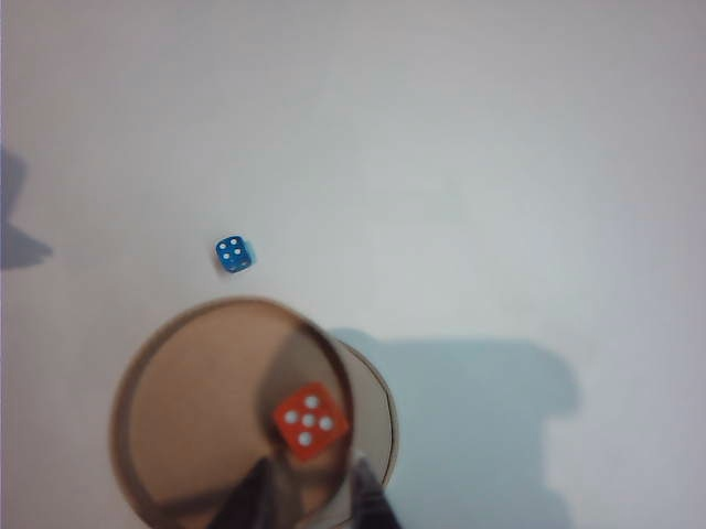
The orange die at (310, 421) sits 8 millimetres from the gripper's fingertips.
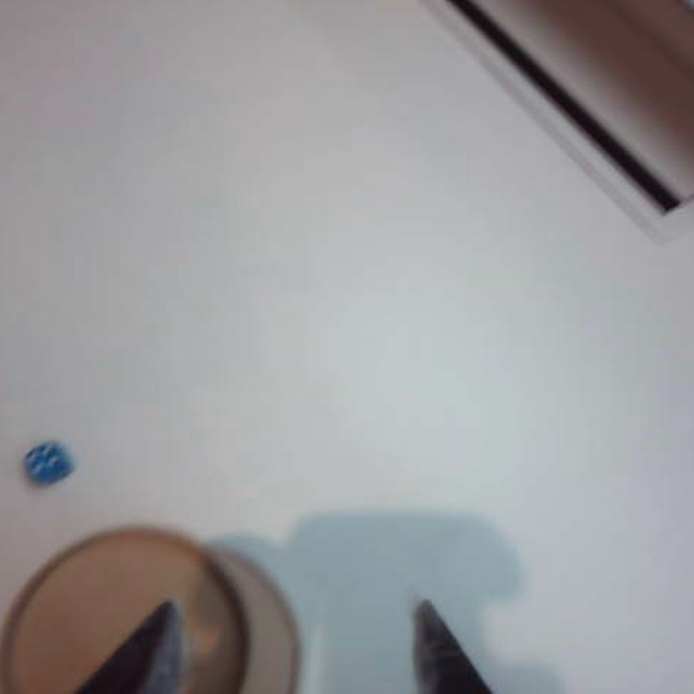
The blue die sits 172 millimetres from the gripper's fingertips.
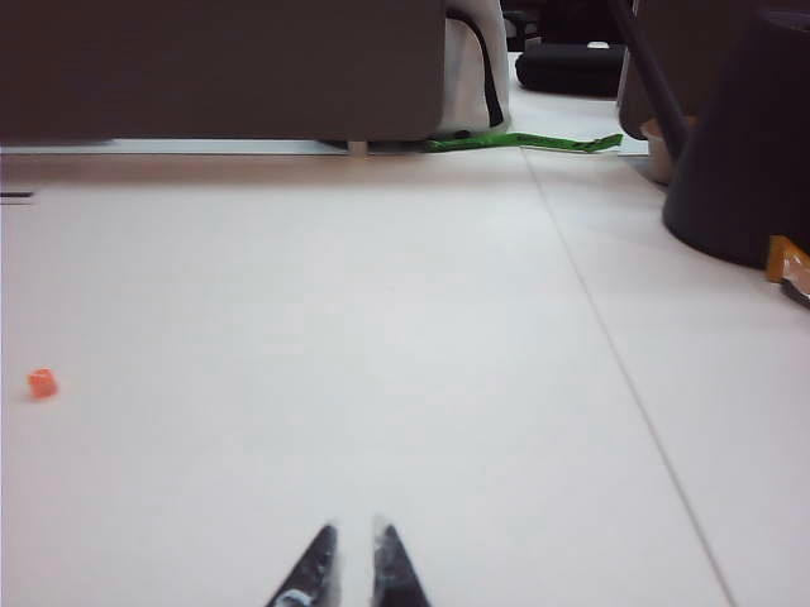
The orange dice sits 307 millimetres from the gripper's fingertips.
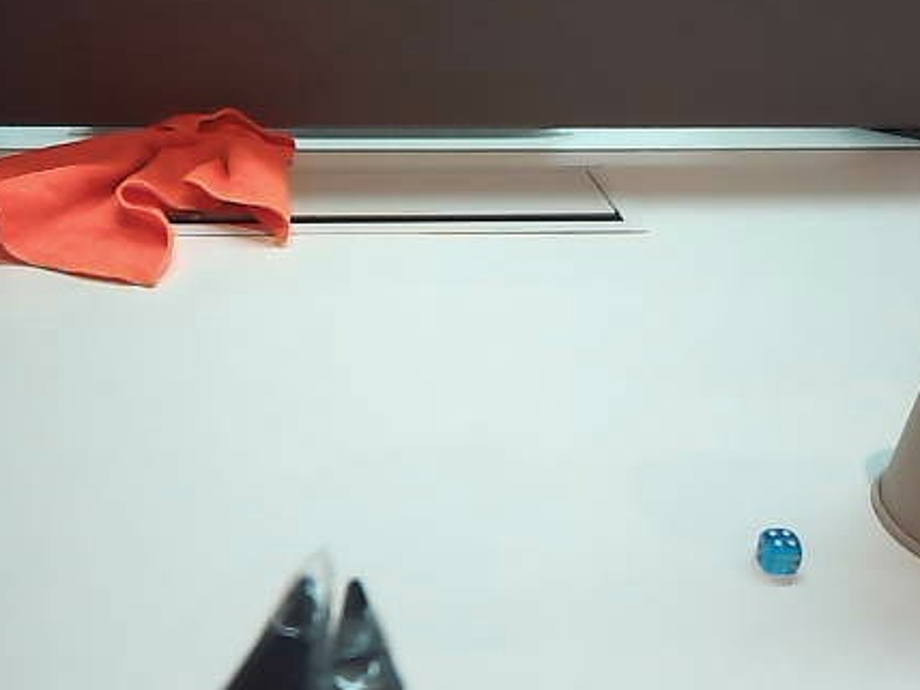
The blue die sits 290 millimetres from the gripper's fingertips.
